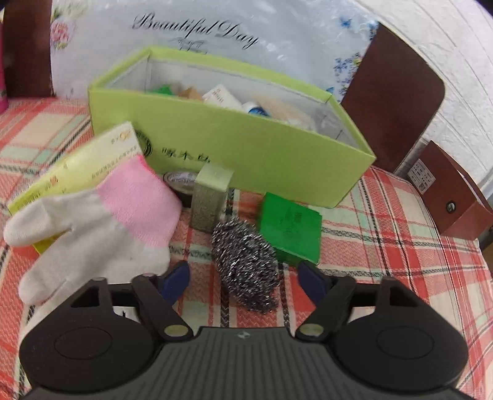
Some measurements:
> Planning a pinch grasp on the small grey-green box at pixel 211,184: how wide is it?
2.3 cm
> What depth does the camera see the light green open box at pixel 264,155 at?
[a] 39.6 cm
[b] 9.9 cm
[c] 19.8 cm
[c]
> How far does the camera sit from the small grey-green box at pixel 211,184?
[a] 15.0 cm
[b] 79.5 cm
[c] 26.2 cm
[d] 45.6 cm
[a]
